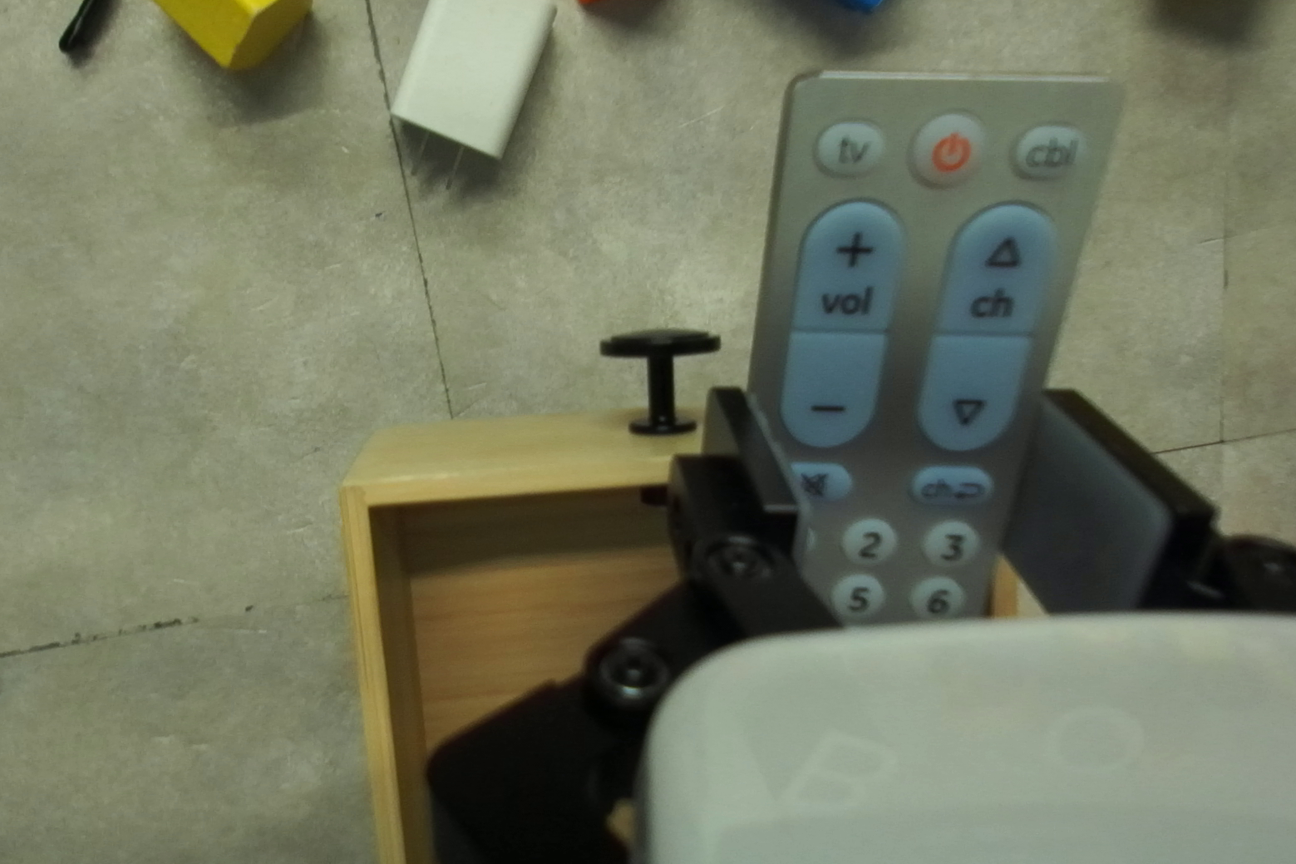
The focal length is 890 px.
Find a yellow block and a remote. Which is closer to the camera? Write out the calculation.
Yellow block: pixel (239, 4), depth ≈ 26.8 cm
Remote: pixel (938, 173), depth ≈ 13.3 cm
Compare the depths: 13.3 < 26.8
Closer: remote
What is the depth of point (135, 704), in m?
0.363
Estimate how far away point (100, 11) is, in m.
0.301
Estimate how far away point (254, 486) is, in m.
0.344
